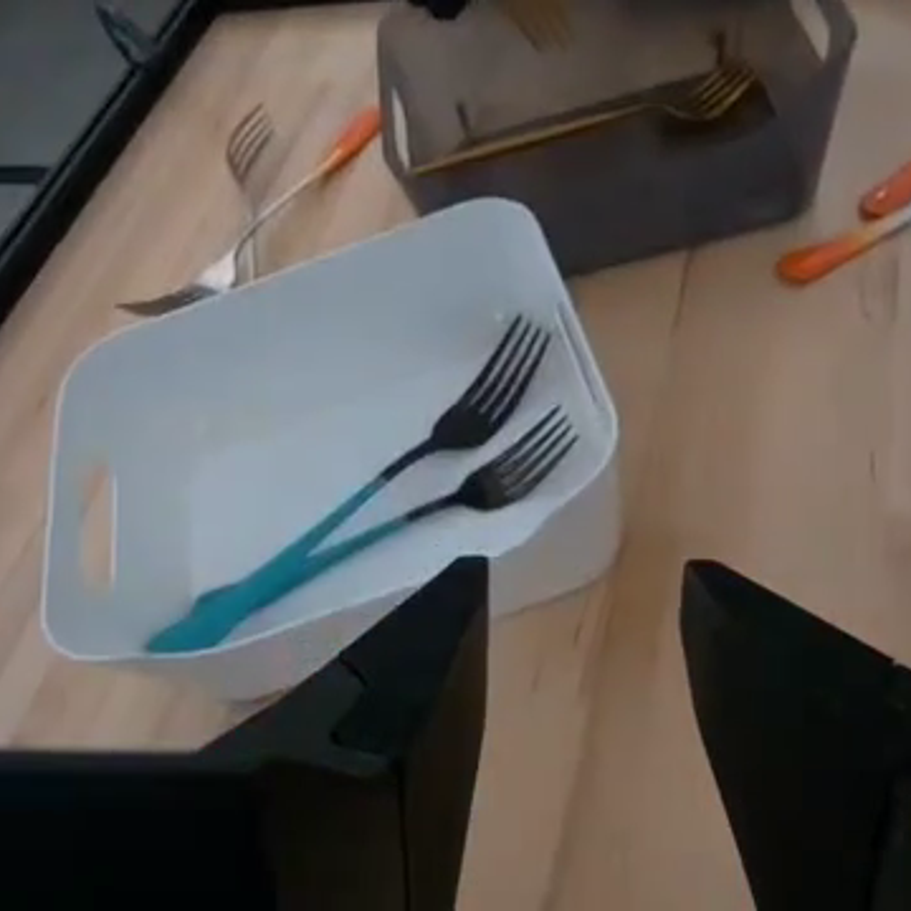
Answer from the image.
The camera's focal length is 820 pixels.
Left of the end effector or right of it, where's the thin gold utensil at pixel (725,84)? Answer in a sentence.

Aligning the TCP with the thin gold utensil at pixel (725,84) requires a shift to the right.

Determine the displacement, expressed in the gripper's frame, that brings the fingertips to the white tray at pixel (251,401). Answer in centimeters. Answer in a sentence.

It's 13.2 centimetres to the left, 4.3 centimetres down and 25.3 centimetres forward in the gripper's frame.

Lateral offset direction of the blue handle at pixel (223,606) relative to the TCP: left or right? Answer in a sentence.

With the gripper as reference, the blue handle at pixel (223,606) sits to the left.

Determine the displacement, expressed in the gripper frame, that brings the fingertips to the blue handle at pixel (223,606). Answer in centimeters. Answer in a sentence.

Move 12.4 centimetres to the left, 10.1 centimetres down and 17.5 centimetres forward.

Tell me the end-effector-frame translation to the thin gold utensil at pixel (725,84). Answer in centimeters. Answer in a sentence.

The gripper should go 9.3 centimetres to the right, 9.5 centimetres up and 36.8 centimetres forward.

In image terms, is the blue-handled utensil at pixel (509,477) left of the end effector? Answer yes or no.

Yes

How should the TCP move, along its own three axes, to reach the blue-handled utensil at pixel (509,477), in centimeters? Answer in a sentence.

Go 1.7 centimetres to the left, 6.4 centimetres down and 21.7 centimetres forward.

